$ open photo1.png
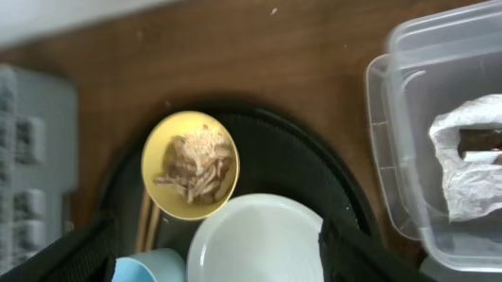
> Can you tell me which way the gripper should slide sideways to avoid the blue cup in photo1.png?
right
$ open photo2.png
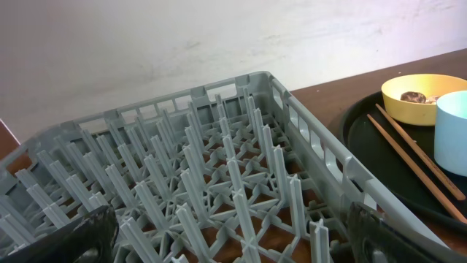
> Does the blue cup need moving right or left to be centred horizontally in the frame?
left
